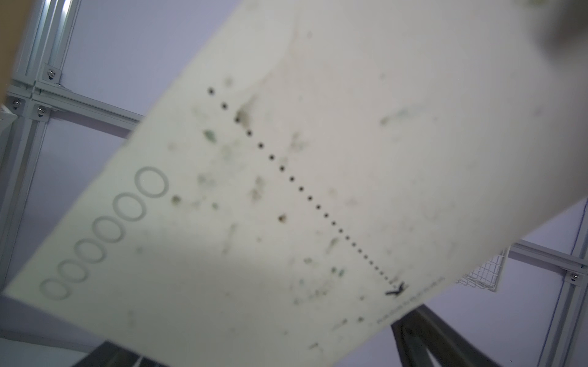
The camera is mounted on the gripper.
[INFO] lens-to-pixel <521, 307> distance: 48cm
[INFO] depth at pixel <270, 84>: 4cm
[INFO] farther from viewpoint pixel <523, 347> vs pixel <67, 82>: Pixel <523, 347>
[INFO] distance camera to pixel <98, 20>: 37cm
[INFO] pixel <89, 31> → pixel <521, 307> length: 106cm
